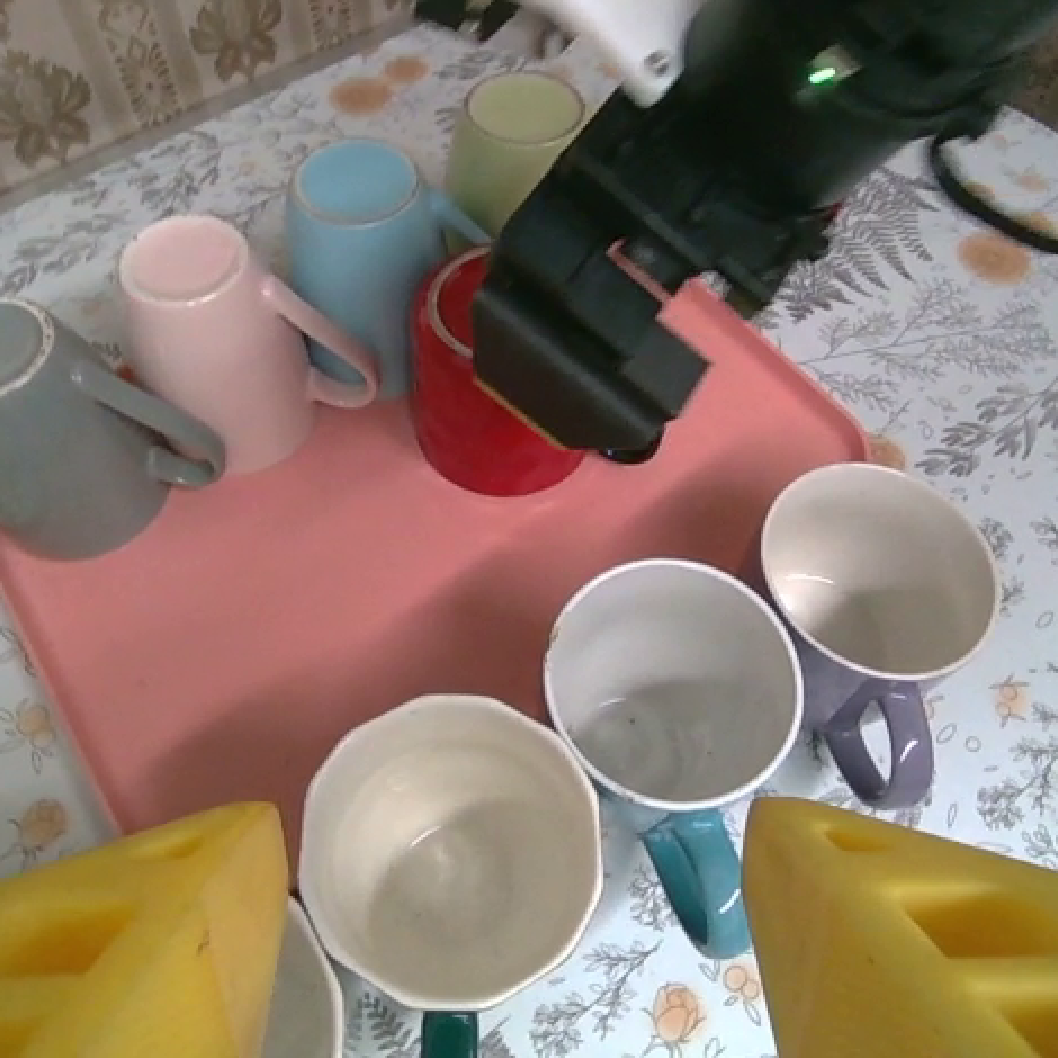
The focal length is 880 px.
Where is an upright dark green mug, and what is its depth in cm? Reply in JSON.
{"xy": [446, 845], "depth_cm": 34.3}
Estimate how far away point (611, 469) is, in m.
0.431
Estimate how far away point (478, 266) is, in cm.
38.2
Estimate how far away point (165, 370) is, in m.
0.366
